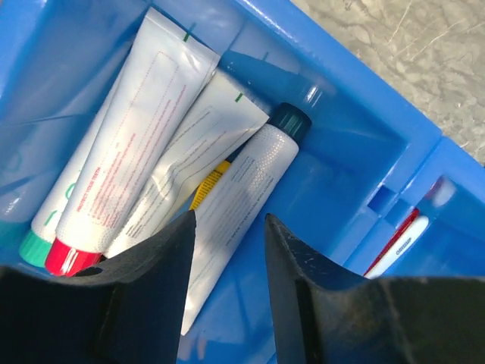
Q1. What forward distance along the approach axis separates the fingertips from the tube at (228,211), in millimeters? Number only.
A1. 26

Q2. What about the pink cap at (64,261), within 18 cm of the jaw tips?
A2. Yep.

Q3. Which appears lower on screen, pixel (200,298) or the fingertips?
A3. Pixel (200,298).

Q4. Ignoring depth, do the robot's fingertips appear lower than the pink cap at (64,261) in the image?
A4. Nope.

